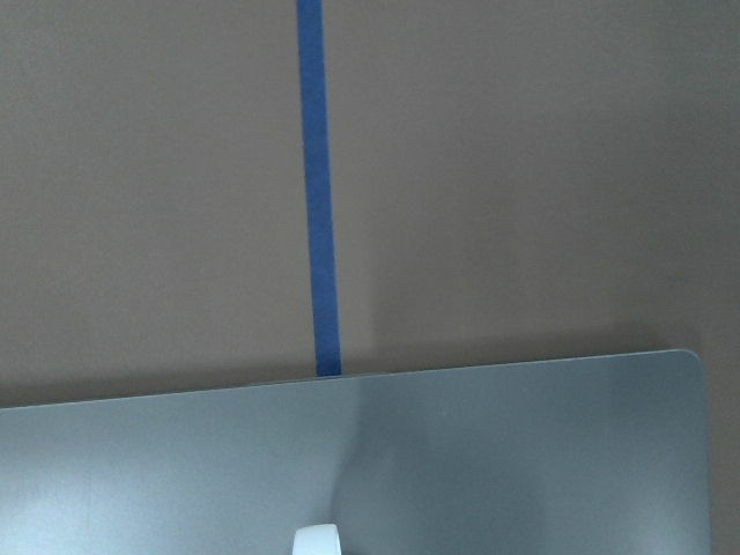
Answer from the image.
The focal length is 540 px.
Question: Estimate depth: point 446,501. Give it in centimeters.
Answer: About 21.2 cm.

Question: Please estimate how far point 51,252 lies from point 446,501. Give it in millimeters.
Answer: About 185 mm.

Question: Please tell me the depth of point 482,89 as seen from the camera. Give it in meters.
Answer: About 0.222 m.

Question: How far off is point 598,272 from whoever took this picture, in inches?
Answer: About 8.9 in.

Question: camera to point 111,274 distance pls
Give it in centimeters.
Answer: About 21.4 cm.

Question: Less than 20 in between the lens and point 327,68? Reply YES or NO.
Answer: YES.

